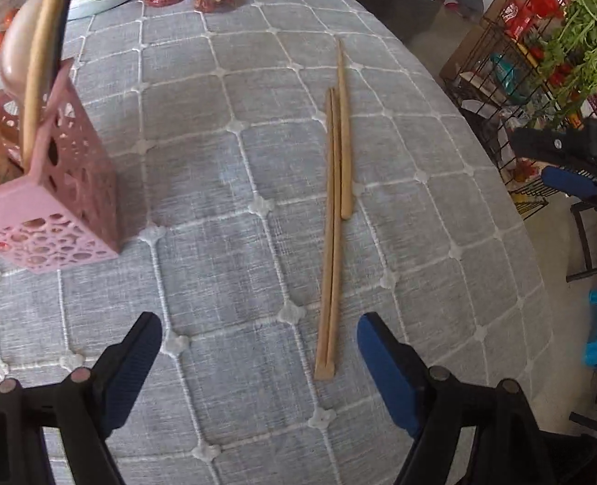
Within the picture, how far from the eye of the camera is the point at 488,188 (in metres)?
0.247

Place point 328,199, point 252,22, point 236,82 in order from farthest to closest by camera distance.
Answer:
point 252,22 > point 236,82 > point 328,199

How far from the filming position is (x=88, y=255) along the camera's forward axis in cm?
13.5

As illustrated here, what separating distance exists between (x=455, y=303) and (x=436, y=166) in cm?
12.4

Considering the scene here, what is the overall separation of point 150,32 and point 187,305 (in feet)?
0.954

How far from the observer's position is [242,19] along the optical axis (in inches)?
9.85

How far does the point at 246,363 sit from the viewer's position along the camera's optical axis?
15.2cm

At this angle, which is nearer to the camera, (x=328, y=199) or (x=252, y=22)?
(x=328, y=199)

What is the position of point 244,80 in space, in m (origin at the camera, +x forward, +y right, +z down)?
(0.218, -0.043, -0.143)

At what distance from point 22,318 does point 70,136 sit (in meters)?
0.136

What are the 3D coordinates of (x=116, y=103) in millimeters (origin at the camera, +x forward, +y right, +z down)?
(182, -149, -119)

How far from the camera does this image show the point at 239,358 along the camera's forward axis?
0.152 m

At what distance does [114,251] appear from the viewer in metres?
0.144

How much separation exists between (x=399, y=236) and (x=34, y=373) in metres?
0.278

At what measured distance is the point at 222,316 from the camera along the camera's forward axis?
0.516ft

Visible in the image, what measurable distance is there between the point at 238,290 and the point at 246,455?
0.341ft

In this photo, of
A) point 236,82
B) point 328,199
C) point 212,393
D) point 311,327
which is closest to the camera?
point 212,393

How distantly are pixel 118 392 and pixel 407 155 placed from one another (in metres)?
0.256

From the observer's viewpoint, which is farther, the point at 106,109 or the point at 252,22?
the point at 252,22

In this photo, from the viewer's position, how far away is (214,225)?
17.3 cm

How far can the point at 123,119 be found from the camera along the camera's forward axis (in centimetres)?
18.0

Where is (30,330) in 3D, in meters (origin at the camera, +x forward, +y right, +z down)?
(0.118, -0.174, 0.060)

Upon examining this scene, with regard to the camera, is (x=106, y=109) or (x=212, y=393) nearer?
(x=212, y=393)
